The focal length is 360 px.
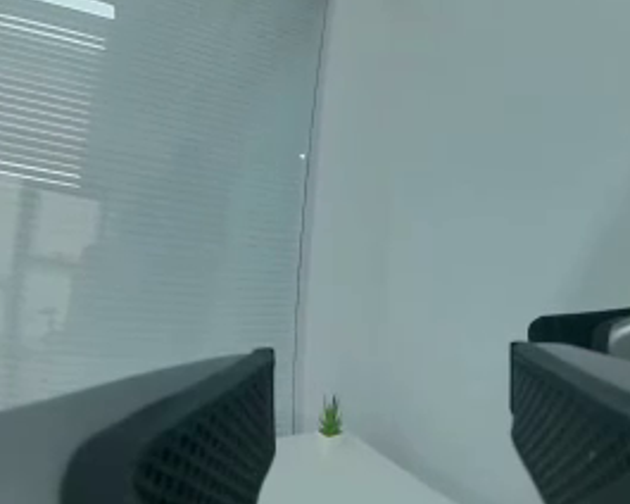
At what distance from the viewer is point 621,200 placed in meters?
0.52

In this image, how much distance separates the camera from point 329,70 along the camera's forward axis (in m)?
1.04

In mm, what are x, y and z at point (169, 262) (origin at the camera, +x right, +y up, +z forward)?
(-362, -34, 909)

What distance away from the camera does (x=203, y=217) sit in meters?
0.94

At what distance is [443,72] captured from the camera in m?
0.92

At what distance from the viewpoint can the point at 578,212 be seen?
59.4 centimetres

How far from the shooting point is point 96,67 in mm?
790

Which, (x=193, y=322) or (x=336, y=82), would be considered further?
(x=336, y=82)

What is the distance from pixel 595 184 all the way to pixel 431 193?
0.45 m

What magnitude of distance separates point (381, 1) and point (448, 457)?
151.3 cm

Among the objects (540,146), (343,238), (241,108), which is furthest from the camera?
(343,238)

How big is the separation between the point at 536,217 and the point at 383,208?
0.53 m

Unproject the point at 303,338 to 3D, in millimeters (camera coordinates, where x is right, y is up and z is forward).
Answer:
(-36, -243, 1032)

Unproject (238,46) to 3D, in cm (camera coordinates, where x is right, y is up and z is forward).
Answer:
(-24.4, 58.4, 94.2)

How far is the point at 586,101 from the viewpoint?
56.7 centimetres

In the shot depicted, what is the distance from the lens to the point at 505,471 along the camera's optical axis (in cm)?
71.6

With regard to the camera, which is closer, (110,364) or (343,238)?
(110,364)

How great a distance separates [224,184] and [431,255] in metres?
0.59

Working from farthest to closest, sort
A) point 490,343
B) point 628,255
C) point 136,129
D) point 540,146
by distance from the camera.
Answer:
point 136,129, point 490,343, point 540,146, point 628,255

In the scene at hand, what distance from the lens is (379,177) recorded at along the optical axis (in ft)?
3.70

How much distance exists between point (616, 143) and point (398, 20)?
0.95 metres

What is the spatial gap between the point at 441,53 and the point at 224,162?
0.73 m
